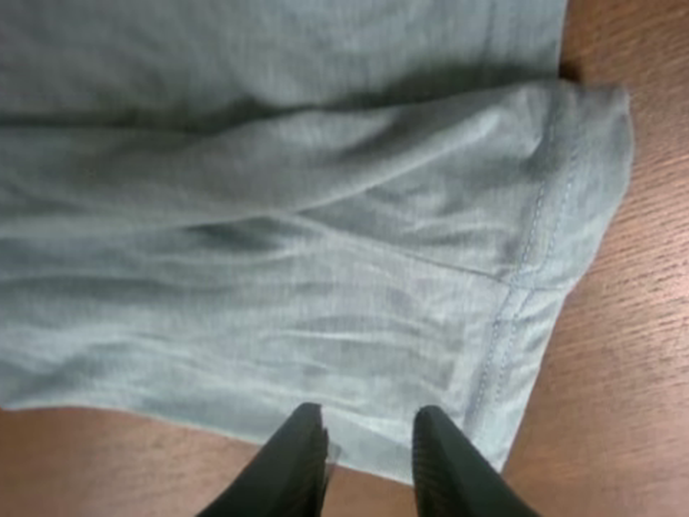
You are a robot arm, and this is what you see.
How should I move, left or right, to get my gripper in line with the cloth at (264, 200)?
left

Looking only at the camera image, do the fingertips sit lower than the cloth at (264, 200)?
Yes

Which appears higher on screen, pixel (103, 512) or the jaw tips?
The jaw tips

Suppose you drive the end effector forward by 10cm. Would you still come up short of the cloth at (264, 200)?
No

